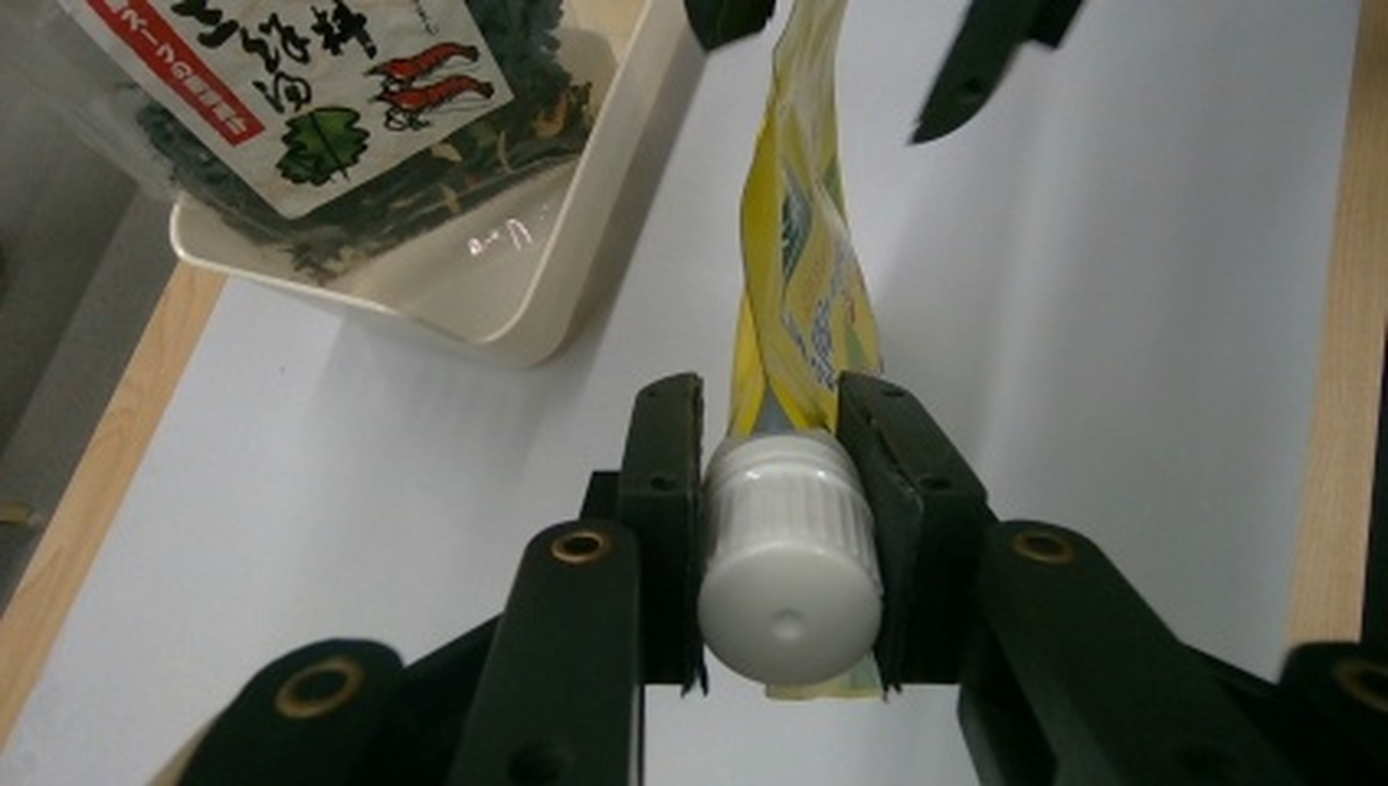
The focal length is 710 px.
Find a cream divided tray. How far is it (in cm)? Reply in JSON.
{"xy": [489, 280], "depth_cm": 33.9}
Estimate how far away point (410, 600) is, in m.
0.31
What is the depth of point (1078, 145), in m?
0.29
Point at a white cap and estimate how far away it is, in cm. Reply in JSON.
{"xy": [793, 584], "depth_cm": 8.0}
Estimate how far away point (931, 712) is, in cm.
24.7
